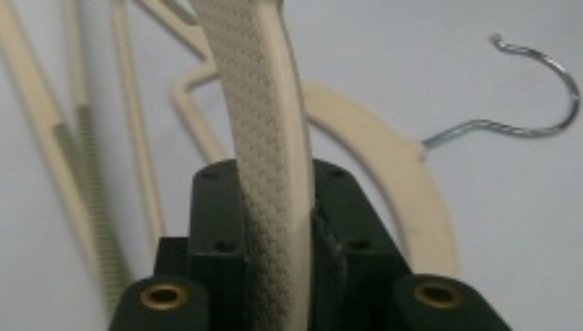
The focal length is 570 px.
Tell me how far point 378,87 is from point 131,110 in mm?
105

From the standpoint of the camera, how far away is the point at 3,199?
0.675 ft

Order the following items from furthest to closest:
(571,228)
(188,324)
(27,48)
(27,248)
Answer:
(27,48), (571,228), (27,248), (188,324)

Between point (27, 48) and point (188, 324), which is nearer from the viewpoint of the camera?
point (188, 324)

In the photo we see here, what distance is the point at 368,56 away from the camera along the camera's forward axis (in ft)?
0.842

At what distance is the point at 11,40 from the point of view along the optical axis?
24.7cm

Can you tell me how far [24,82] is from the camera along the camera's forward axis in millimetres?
235

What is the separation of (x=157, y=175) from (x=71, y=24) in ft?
0.310

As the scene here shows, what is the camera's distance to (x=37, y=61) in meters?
0.243

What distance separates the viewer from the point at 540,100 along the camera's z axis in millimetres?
248

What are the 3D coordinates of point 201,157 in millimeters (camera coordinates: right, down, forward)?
(-36, -3, 222)

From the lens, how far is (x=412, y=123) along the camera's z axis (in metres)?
0.238

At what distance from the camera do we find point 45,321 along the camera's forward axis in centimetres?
18.3

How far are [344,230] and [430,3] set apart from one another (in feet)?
0.726

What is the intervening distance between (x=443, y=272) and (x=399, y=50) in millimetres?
104

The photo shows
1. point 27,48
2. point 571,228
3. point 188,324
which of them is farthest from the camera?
point 27,48

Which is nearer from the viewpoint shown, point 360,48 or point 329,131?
point 329,131

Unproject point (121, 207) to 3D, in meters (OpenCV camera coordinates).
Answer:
(-0.065, 0.016, 0.208)

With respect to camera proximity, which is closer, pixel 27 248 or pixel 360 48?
pixel 27 248

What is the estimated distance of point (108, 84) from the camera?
0.239 m

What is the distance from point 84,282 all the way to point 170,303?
0.138 meters

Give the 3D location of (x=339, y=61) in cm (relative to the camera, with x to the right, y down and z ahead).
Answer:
(2.0, -4.6, 25.4)

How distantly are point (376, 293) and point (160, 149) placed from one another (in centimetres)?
16.4
